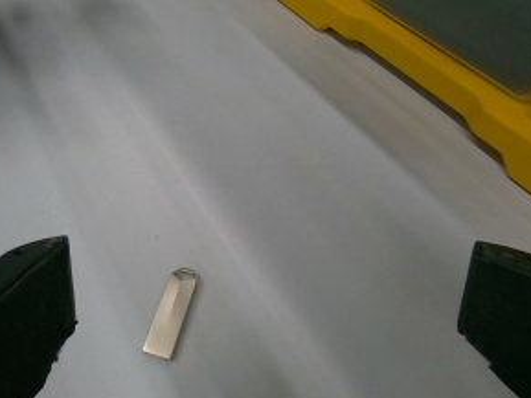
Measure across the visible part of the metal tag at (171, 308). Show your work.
Real size ~ 3.9 cm
Edge pixels: (156, 356), (186, 267)
Size in the image = sqrt((186 - 156)**2 + (356 - 267)**2) = 94 px
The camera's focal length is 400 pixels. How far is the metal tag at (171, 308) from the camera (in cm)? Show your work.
Depth = focal length * real size / size in the image = 400 * 3.9 / 94 = 16.6 cm
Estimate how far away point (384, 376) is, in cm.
14.8
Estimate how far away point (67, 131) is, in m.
0.235
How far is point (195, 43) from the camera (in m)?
0.263
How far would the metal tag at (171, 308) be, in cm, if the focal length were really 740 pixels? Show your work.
Depth = focal length * real size / size in the image = 740 * 3.9 / 94 = 30.7 cm
